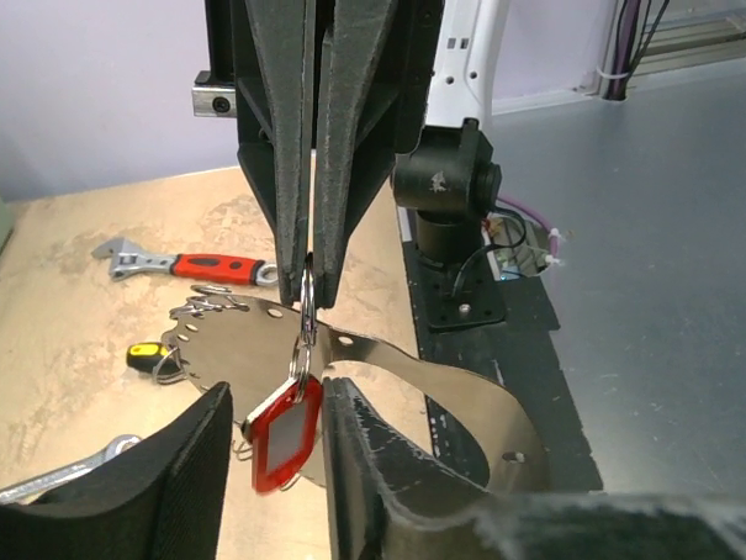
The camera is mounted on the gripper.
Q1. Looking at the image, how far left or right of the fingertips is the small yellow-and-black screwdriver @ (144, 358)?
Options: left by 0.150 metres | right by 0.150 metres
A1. left by 0.150 metres

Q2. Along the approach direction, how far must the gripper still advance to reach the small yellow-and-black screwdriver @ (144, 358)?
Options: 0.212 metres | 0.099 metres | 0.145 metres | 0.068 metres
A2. 0.212 metres

